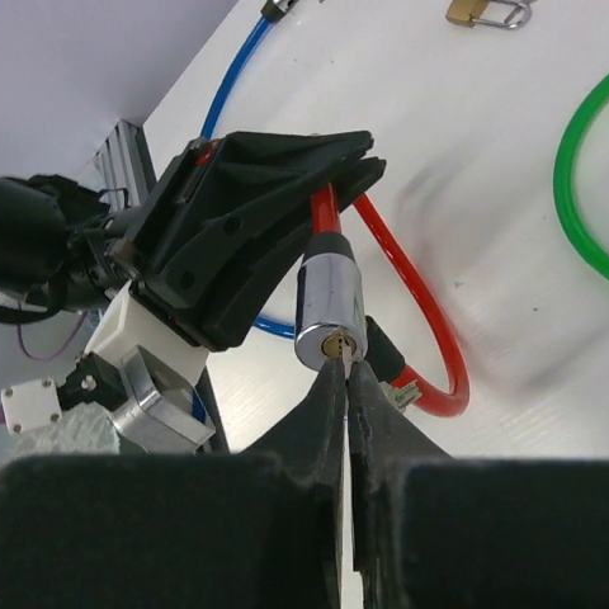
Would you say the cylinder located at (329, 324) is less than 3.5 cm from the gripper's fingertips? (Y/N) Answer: Y
